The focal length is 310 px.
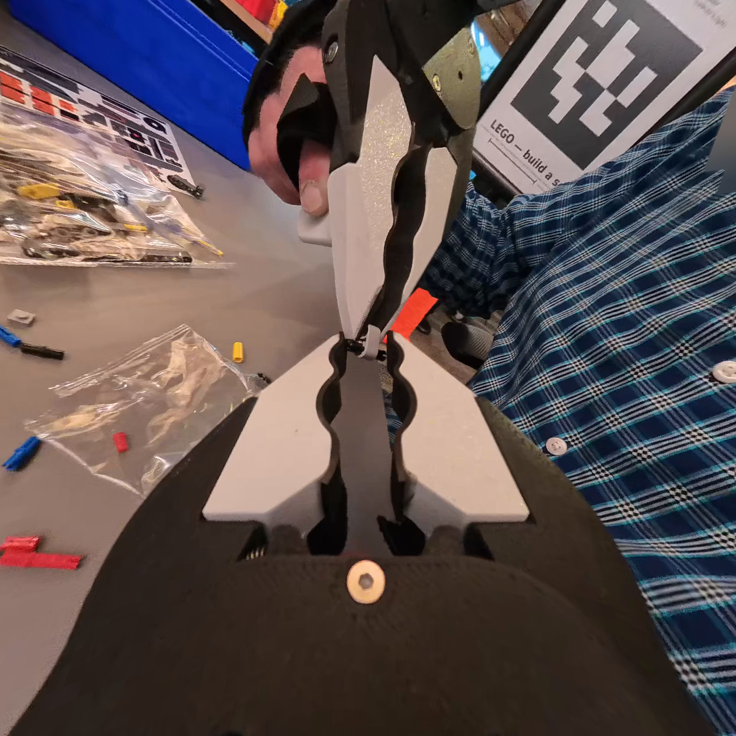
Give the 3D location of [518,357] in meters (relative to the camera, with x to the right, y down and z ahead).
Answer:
(0.128, -0.009, 0.263)

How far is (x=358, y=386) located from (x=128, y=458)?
0.195 meters

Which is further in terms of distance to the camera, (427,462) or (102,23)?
(102,23)

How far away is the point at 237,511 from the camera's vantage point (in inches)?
2.50

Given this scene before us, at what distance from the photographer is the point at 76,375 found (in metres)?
0.171

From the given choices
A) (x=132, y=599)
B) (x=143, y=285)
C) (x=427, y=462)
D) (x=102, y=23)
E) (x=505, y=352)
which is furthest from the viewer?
(x=102, y=23)

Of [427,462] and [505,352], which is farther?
[505,352]

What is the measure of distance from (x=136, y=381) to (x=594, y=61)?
652 millimetres

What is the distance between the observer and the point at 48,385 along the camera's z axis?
6.32 inches

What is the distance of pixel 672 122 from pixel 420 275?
0.333 m

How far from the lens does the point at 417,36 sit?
0.120 m

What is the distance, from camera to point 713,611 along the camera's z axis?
11.9 cm

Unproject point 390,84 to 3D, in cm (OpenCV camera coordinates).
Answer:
(0.8, -10.8, 11.7)

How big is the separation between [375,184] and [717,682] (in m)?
0.220

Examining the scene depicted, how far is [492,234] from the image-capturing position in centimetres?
34.3

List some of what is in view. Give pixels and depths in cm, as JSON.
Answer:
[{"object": "small black pin", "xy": [354, 346], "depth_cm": 13.0}, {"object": "empty bag", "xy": [151, 398], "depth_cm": 18.7}, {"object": "sticker sheet", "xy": [119, 115], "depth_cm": 35.5}]

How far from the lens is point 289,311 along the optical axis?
325mm

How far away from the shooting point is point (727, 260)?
0.175m
